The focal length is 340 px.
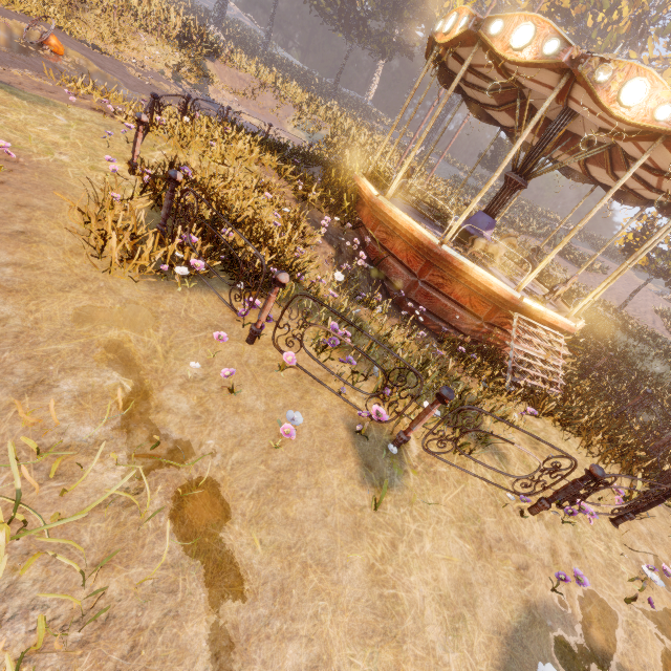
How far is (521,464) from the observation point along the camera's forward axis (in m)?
4.86

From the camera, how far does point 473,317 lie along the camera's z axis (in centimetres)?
793

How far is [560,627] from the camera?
3107 mm

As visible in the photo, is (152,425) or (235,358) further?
(235,358)

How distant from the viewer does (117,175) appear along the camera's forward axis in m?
5.21

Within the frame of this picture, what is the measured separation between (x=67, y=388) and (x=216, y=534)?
1.53 m

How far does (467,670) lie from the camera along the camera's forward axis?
2402mm

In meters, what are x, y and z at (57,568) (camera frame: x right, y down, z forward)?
(-1.46, 1.22, 1.76)

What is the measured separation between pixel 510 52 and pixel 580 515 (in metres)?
7.57

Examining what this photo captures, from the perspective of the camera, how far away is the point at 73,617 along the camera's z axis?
166 cm

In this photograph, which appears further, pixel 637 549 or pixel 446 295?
pixel 446 295

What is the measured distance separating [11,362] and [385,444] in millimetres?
3325

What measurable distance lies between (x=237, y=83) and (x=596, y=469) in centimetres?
2586

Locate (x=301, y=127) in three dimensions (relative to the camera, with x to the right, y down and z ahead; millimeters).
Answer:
(-2236, -13657, 22016)

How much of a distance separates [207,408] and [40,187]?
3.62m

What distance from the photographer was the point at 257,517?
2.49 metres

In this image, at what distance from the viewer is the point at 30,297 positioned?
288 cm

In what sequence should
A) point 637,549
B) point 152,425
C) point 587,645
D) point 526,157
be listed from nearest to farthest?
point 152,425 → point 587,645 → point 637,549 → point 526,157

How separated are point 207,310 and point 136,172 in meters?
3.45

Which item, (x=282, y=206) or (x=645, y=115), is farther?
(x=282, y=206)

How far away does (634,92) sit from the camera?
5262 mm

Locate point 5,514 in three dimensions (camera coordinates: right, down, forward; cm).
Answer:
(-179, 97, 182)

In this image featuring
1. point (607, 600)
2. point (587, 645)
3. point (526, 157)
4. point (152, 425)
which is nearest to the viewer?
point (152, 425)
